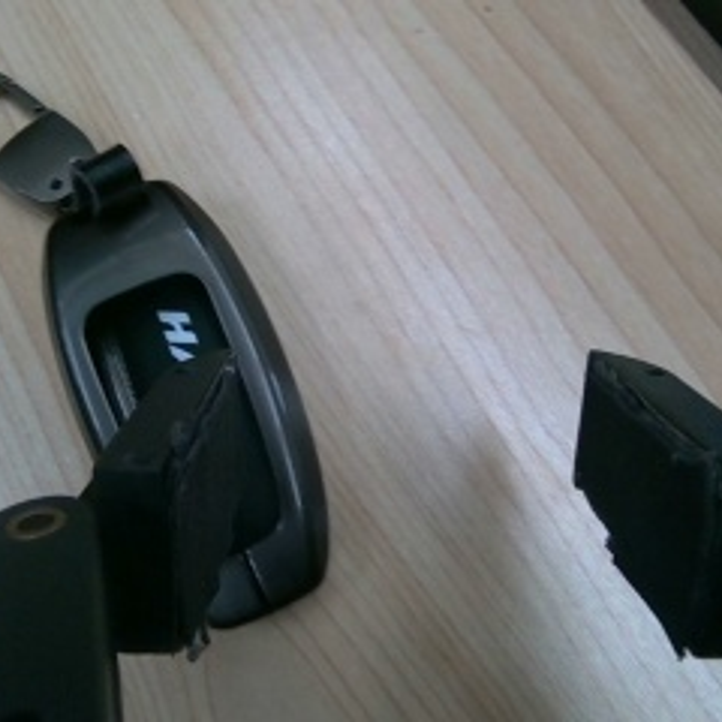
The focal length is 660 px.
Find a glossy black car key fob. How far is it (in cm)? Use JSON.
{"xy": [154, 299], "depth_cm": 12.9}
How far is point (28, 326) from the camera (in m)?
0.14
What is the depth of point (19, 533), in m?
0.07
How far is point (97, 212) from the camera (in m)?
0.13
